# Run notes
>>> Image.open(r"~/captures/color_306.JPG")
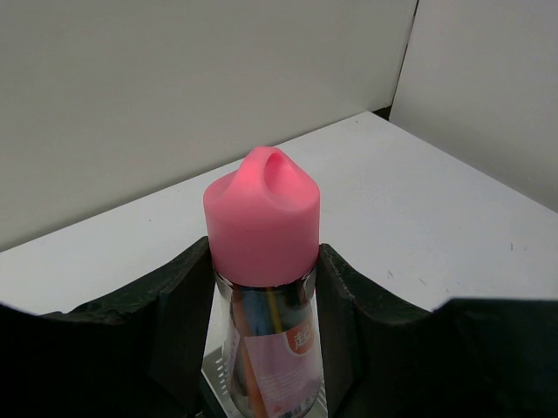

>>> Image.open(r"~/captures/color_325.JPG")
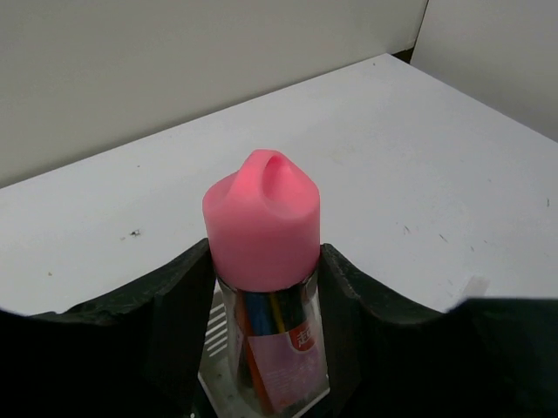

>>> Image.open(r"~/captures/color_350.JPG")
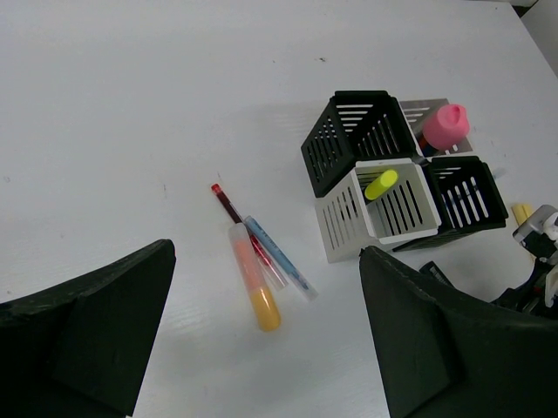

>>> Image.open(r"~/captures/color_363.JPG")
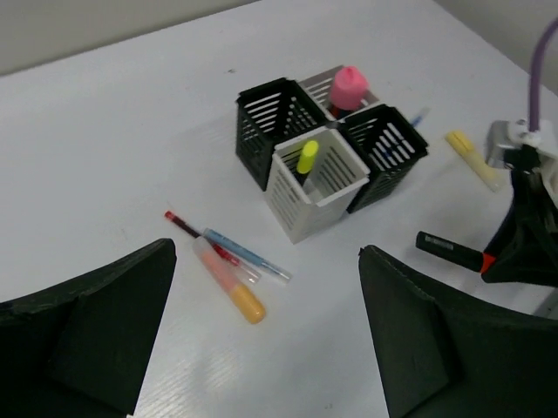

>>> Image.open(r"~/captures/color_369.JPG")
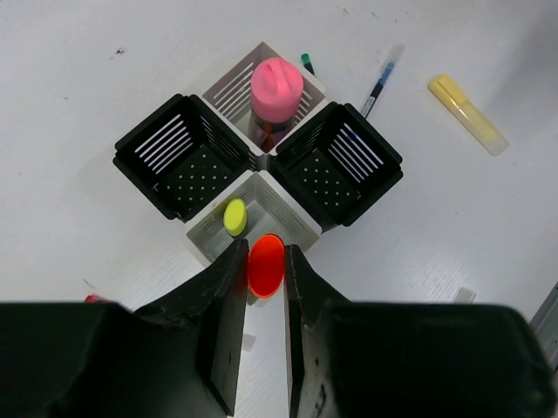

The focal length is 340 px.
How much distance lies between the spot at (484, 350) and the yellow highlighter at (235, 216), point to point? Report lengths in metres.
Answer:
0.240 meters
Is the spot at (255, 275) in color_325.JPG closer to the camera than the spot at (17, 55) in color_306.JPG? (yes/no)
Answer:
yes
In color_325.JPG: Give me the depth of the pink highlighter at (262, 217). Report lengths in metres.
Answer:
0.118 meters
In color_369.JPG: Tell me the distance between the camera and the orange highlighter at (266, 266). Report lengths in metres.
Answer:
0.136 meters
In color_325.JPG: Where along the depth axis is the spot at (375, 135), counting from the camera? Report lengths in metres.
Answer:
0.464 meters
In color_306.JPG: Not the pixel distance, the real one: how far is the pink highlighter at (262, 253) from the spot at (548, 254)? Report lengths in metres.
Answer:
0.480 meters
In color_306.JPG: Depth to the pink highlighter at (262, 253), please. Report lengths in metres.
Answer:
0.122 meters
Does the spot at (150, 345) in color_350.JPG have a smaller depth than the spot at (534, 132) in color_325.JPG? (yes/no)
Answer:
yes
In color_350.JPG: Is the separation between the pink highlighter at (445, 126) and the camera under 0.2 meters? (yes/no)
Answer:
no
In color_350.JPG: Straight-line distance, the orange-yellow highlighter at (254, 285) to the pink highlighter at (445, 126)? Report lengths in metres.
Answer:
0.267 meters
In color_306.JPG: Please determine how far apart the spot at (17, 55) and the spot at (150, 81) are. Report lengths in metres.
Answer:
0.127 meters
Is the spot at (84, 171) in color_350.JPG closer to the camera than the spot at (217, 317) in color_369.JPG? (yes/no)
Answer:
no
